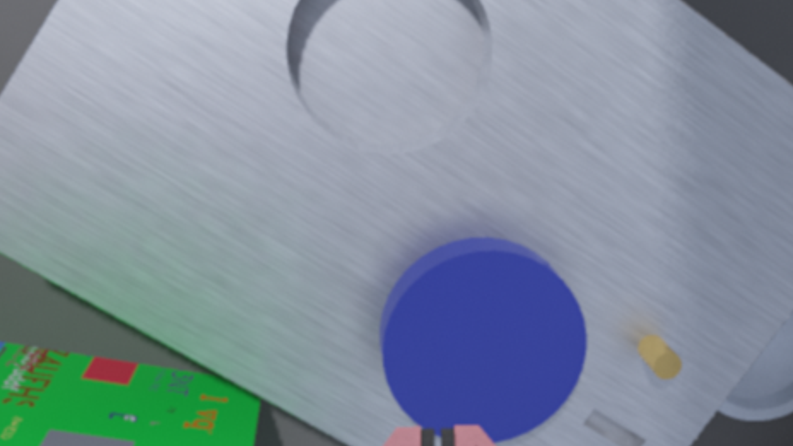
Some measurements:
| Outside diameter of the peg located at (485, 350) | 0.05 m |
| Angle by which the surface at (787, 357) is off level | 0° |
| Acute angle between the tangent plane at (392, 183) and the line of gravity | 90° |
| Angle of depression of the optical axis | 74° |
